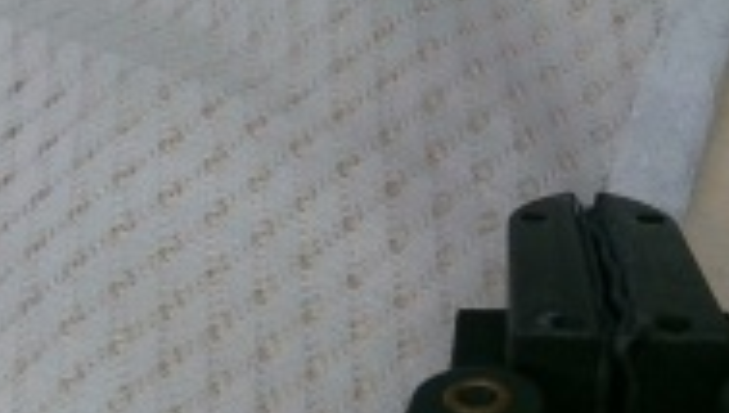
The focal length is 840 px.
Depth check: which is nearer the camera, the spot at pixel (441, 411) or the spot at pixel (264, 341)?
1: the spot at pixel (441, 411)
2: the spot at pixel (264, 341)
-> 1
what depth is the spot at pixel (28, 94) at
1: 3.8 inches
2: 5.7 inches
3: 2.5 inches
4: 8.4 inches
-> 2
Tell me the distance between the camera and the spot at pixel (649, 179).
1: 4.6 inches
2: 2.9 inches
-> 1
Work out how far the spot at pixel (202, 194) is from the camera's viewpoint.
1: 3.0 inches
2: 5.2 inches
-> 2
